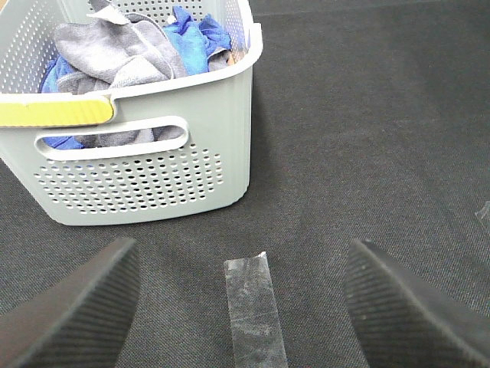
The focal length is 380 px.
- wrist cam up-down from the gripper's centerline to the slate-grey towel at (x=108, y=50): 4.3 centimeters up
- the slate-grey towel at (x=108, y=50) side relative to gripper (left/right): left
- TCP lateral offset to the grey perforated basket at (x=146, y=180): 8.9 centimeters to the left
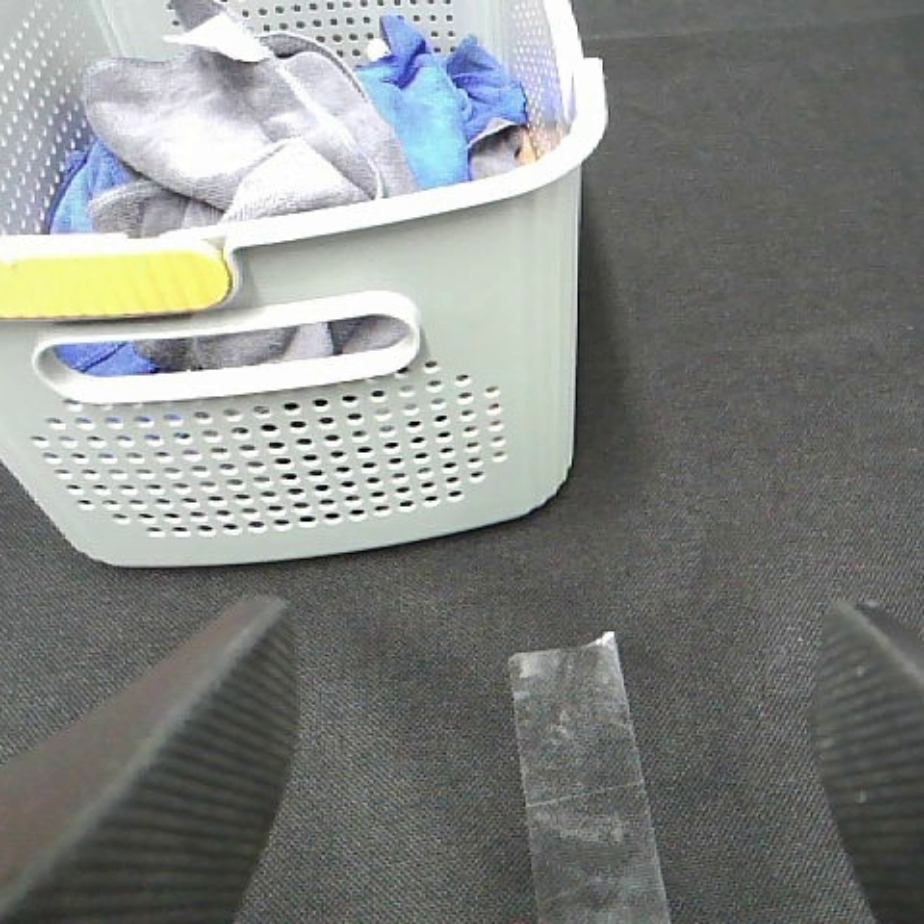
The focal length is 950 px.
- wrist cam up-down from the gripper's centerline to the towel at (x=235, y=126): 4.2 centimeters up
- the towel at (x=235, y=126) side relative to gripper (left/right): left
